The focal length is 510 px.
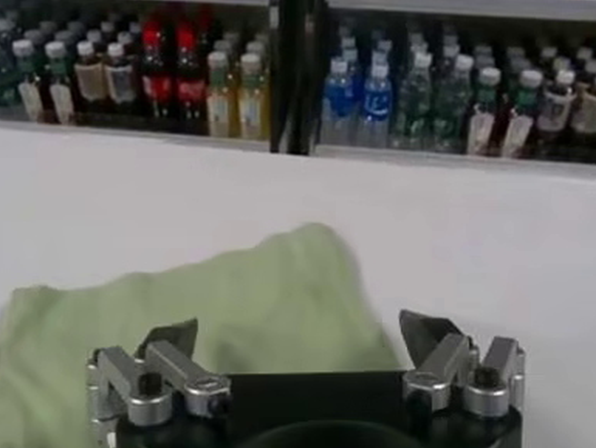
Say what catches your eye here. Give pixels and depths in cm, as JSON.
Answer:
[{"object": "sleeve", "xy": [206, 306], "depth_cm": 24.2}]

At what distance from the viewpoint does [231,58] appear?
1.07 m

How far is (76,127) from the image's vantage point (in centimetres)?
114.8

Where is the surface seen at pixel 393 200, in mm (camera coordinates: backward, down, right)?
(-305, -14, 57)

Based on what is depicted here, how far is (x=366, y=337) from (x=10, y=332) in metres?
0.16

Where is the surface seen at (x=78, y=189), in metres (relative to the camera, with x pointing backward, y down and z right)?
(-0.308, -0.021, -0.134)

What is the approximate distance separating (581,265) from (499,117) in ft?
2.86

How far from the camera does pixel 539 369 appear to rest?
223mm

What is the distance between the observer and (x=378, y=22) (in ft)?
3.83

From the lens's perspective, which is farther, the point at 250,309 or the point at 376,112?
the point at 376,112

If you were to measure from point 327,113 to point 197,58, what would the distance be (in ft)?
0.96

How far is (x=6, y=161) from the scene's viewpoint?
12.93 inches

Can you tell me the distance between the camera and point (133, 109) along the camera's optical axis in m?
1.12

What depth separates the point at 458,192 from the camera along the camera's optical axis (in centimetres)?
31.4

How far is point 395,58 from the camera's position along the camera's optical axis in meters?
1.10

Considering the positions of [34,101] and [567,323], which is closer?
[567,323]

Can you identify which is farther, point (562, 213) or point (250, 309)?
point (562, 213)

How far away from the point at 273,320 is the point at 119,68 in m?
0.97
